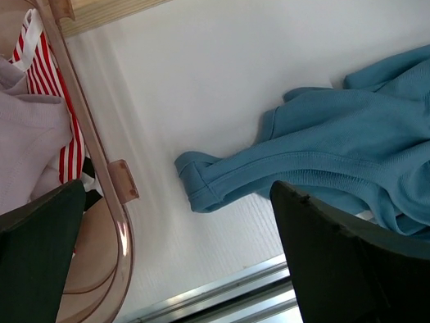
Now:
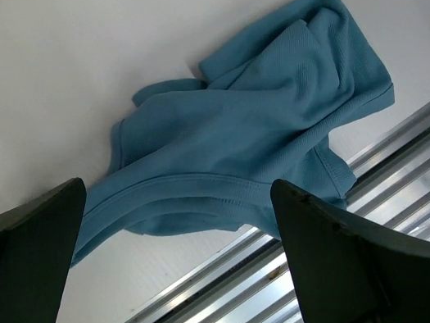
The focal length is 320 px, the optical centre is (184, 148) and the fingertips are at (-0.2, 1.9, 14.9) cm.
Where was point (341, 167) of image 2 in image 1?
out of view
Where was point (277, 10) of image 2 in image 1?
[413, 49]
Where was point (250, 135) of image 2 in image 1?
[382, 133]
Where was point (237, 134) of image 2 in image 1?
[372, 130]
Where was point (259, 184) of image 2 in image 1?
[386, 170]
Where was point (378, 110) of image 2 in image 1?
out of view
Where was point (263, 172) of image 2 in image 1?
[390, 162]
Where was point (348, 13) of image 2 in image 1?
out of view
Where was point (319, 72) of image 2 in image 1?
out of view
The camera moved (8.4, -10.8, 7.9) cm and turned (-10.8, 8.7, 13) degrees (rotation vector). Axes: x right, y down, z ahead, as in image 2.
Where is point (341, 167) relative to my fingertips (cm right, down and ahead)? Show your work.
Same point in image 1: out of view, so can't triangulate
Depth by eye ≈ 28.7 cm
Right of the camera = (x - centre x) * depth / focal length = (341 - 184) * 28.7 / 320 = 14.1 cm
Down from the camera = (y - centre y) * depth / focal length = (167 - 148) * 28.7 / 320 = 1.7 cm
Offset = (right, down, depth) - fingertips = (14.1, 1.7, 28.7) - (-0.2, 1.9, 14.9) = (14.3, -0.2, 13.8) cm
Between the fingers? no
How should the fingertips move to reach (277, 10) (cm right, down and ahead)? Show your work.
Same point in image 1: (413, 49)
Lens distortion: small
With the camera's turn undone = (413, 49) rotated by (10.8, -8.7, -13) degrees = (329, -55)
Disparity in y = -55 - 10 = -65 px
Pixels from centre = -55 - 148 = -203 px
Depth = (focal length * move down - pixels from centre * move ahead) / disparity = (320 * (-10.8) - (-203) * 7.9) / (-65) = (-3456 - (-1603.7)) / (-65) = -1852.3 / (-65) = 28.5 cm
Right of the camera = (x - centre x) * depth / focal length = (277 - 184) * 28.5 / 320 = 8.3 cm
Down from the camera = (y - centre y) * depth / focal length = (10 - 148) * 28.5 / 320 = -12.3 cm
Offset = (right, down, depth) - fingertips = (8.3, -12.3, 28.5) - (-0.2, 1.9, 14.9) = (8.5, -14.2, 13.6) cm
Between the fingers? no
